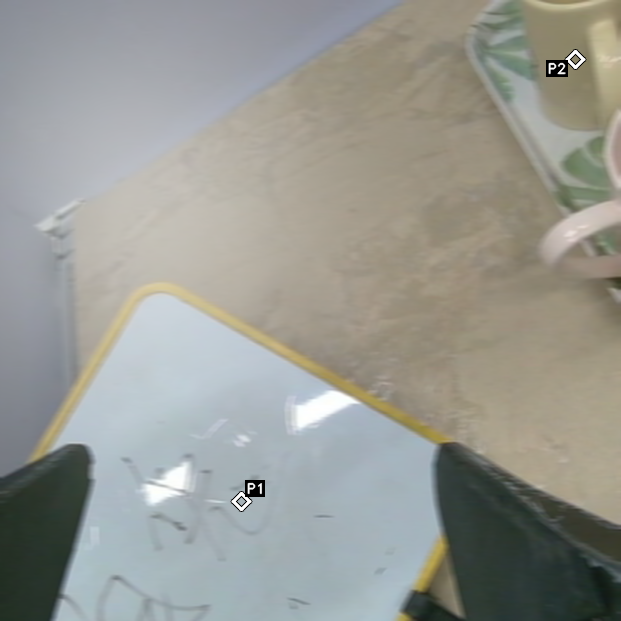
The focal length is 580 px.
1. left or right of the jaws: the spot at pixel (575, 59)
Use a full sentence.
The lateral correction needed for the spot at pixel (575, 59) is to the right.
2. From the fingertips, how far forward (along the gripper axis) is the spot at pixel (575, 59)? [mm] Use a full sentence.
Along the gripper's pointing direction, the spot at pixel (575, 59) lies ahead of the fingertips by 261 mm.
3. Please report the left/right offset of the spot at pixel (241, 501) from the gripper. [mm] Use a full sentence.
Relative to the jaws, the side-to-side position of the spot at pixel (241, 501) is 18 mm left.
